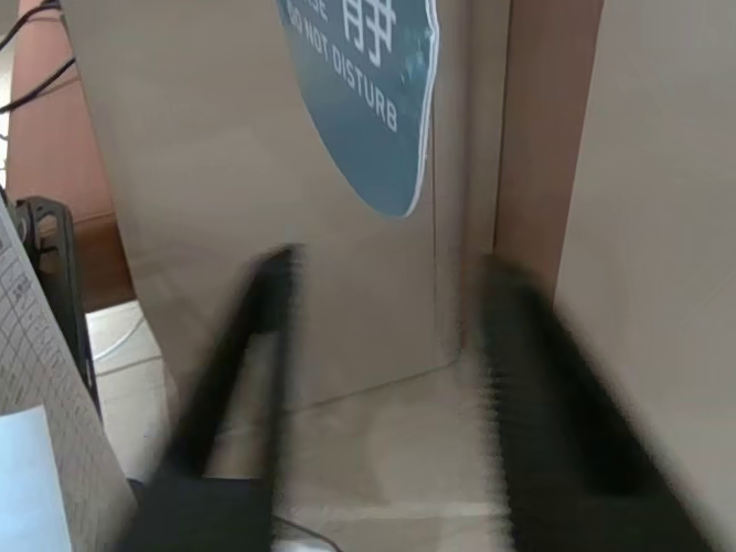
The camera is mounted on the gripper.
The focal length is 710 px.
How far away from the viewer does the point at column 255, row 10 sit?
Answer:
About 68.9cm
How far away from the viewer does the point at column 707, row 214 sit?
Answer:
About 42.4cm
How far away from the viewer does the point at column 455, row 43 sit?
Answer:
About 79.6cm
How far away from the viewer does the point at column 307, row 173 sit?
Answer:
About 83.6cm
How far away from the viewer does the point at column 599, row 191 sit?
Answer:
About 52.2cm
